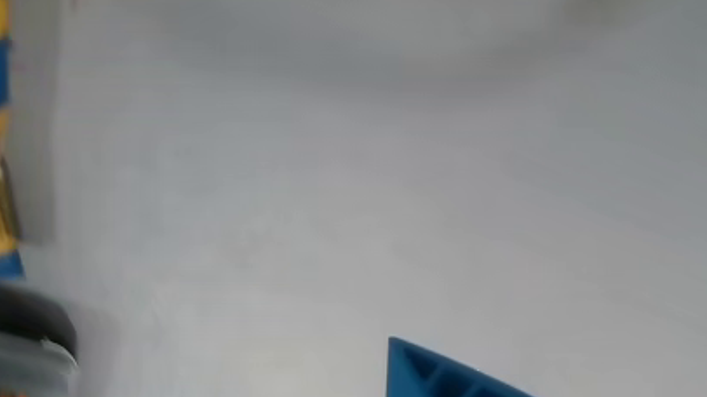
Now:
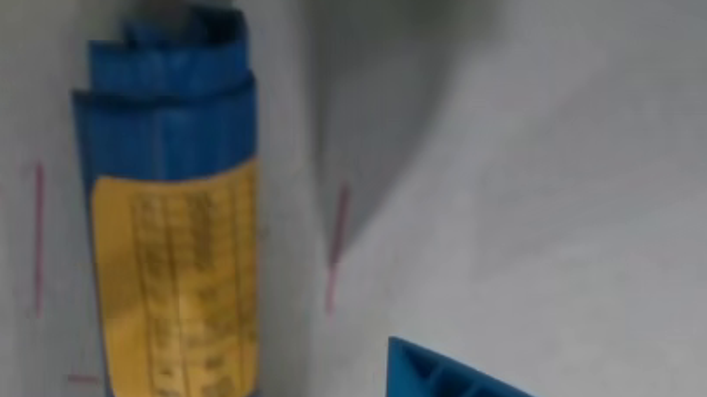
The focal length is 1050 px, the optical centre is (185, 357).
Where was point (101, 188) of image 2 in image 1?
out of view
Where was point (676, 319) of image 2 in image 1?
[317, 40]
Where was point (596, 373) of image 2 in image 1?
[263, 77]
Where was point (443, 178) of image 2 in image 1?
out of view
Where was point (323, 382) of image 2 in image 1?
[70, 63]
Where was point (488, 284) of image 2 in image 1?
out of view
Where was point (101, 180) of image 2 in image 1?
out of view
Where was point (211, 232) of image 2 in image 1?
out of view
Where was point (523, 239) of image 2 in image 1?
out of view
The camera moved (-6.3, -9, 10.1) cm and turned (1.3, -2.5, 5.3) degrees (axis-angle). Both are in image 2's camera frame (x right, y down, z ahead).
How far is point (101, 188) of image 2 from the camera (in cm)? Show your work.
In image 1: out of view, so can't triangulate
Estimated depth: about 19.7 cm
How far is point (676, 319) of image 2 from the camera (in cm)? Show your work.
In image 1: (317, 40)
Lens distortion: small
Corrected for the turn = (317, 40) rotated by (-1.3, 2.5, -5.3) degrees = (334, 51)
Parallax in x = 334 - 676 = -342 px
Pixels from centre = 334 - 185 = 149 px
Depth = (focal length * move right - pixels from centre * move ahead) / parallax = (1050 * (-6.3) - 149 * 10.1) / (-342) = (-6615 - 1504.9) / (-342) = -8119.9 / (-342) = 23.7 cm
